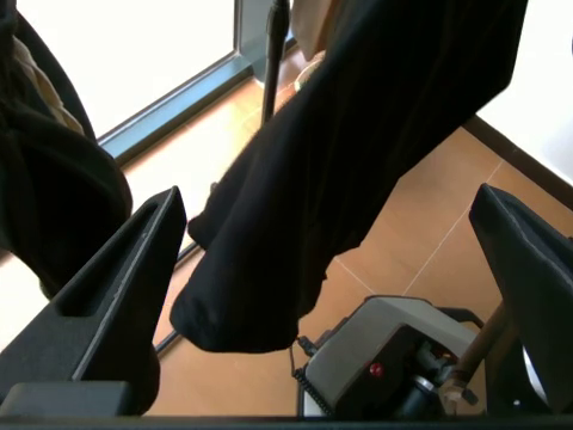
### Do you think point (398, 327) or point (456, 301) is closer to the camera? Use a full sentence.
Of point (398, 327) and point (456, 301), the one in front from the camera's view is point (398, 327).

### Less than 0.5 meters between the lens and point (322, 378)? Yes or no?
No.

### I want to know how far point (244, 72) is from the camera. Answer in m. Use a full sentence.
The z-distance from the camera to point (244, 72) is 1.53 meters.

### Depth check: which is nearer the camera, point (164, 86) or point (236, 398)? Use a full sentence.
Checking point (164, 86) against point (236, 398), the one with less depth is point (236, 398).

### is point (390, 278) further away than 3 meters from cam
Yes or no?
No.

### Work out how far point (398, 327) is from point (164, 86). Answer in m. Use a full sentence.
A string stretched from point (398, 327) to point (164, 86) would measure 1.14 meters.

